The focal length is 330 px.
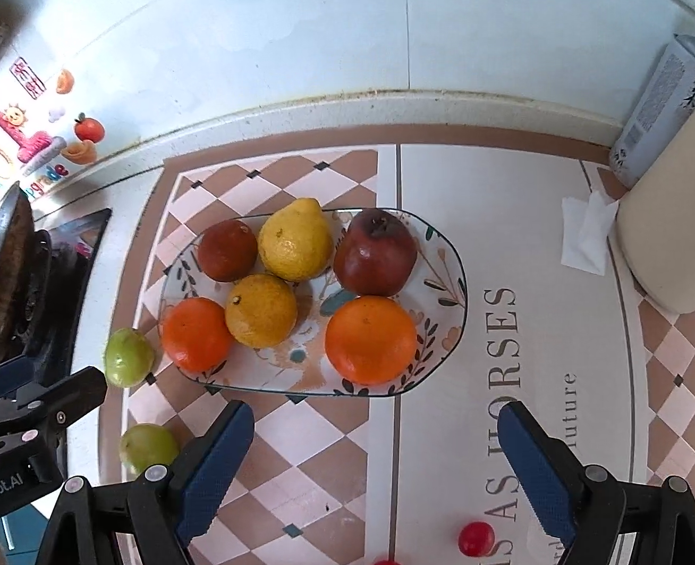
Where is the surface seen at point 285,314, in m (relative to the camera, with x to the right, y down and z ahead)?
(-0.046, 0.023, 0.240)

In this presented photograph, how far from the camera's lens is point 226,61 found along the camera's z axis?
284 millimetres

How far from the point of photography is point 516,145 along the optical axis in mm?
325

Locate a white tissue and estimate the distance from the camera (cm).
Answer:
[586,236], 25.0 cm

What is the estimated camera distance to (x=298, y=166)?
1.167ft

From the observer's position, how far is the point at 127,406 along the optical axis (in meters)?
0.281

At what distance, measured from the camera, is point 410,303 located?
26.5cm

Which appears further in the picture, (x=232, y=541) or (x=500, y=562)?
(x=232, y=541)

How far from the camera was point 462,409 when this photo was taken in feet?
0.765

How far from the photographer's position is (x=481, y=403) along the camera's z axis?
0.761ft

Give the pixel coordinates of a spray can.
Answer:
(664, 101)

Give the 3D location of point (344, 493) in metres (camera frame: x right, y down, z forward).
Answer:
(-0.005, 0.166, 0.222)

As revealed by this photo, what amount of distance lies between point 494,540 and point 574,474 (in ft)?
0.630

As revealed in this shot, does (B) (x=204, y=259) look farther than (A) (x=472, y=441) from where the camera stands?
Yes

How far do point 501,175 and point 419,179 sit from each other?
3.57 inches

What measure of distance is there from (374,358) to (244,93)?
0.332 m

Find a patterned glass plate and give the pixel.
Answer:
(451,271)

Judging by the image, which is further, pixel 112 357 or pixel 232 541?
pixel 112 357

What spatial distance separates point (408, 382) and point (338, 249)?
10.8cm

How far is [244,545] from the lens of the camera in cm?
21.2

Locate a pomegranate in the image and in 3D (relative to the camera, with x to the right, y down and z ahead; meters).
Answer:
(375, 251), at (0.019, -0.021, 0.224)
